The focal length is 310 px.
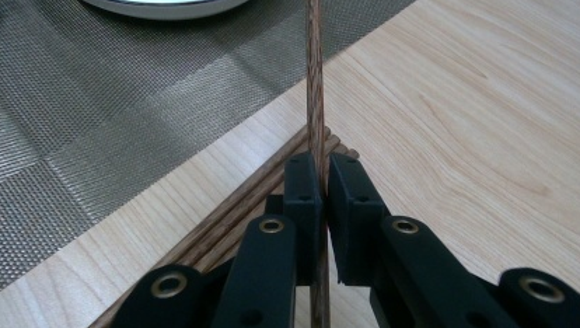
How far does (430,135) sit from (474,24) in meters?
0.135

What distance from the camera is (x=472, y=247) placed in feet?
0.544

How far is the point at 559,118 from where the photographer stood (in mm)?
219

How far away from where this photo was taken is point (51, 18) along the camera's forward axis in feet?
0.682

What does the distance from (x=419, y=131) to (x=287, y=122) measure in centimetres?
8.6

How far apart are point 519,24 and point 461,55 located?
0.081 meters

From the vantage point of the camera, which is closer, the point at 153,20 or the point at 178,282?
the point at 178,282

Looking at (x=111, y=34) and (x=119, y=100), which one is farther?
(x=111, y=34)

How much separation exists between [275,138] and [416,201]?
3.55 inches

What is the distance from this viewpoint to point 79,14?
21.3cm

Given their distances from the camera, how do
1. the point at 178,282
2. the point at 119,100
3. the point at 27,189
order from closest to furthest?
the point at 178,282 → the point at 27,189 → the point at 119,100

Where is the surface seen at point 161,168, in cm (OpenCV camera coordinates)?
(-7.0, 0.3, 16.6)

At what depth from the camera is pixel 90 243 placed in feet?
0.475

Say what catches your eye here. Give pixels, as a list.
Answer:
- plate [161,7]

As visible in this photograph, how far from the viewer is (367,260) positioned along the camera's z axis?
76mm

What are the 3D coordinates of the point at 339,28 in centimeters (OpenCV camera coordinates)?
(3.8, -10.4, 23.5)

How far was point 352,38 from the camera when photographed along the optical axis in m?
0.232

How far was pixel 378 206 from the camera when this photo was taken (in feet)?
0.246
